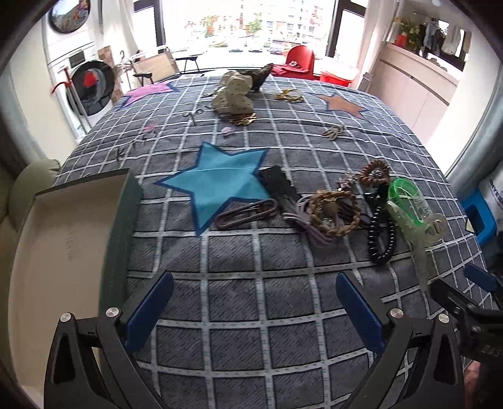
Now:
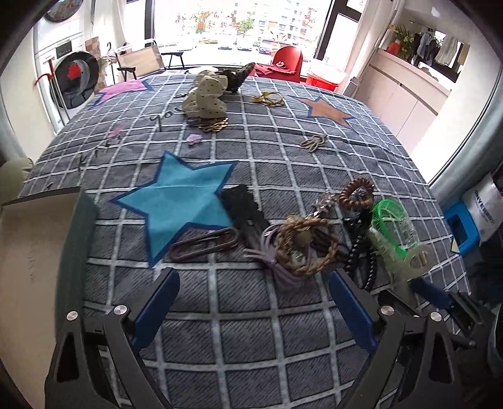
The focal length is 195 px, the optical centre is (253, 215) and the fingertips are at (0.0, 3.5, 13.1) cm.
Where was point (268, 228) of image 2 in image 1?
[300, 200]
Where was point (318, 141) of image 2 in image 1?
[337, 131]
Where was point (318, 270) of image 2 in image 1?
[346, 233]
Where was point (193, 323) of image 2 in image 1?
[238, 281]
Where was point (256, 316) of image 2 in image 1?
[295, 274]
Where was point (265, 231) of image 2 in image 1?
[298, 202]
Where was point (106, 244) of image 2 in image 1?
[153, 219]
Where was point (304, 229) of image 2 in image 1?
[331, 200]
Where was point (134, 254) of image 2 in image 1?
[181, 226]
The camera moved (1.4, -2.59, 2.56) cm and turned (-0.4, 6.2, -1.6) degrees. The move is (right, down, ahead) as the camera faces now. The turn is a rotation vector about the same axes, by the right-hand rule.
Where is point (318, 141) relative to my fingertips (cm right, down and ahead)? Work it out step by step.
Match in image 1: (337, 131)
Lens distortion: too large to triangulate
Estimated depth ≈ 25.9 cm
Right of the camera ≈ 9.5 cm
Down from the camera ≈ -10.7 cm
Offset = (right, down, depth) - fingertips = (9.5, -10.7, 25.9) - (0.0, 3.5, 13.1) = (9.5, -14.2, 12.8) cm
Would closing now pinch that exact spot? no
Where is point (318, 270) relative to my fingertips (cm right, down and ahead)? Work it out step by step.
Match in image 1: (346, 233)
Lens distortion: small
With the camera's turn undone = (346, 233) rotated by (0.4, -6.2, 1.6) degrees = (321, 233)
Parallax in y = 233 - 270 = -37 px
Pixels from centre = 233 - 215 = 18 px
Depth = (focal length * move down - pixels from centre * move ahead) / parallax = (195 * (-2.59) - 18 * 2.56) / (-37) = (-505.05 - 46.08) / (-37) = -551.13 / (-37) = 14.9 cm
Right of the camera ≈ 5.3 cm
Down from the camera ≈ 4.5 cm
Offset = (right, down, depth) - fingertips = (5.3, 4.5, 14.9) - (0.0, 3.5, 13.1) = (5.3, 1.0, 1.8) cm
Would closing now pinch that exact spot? no
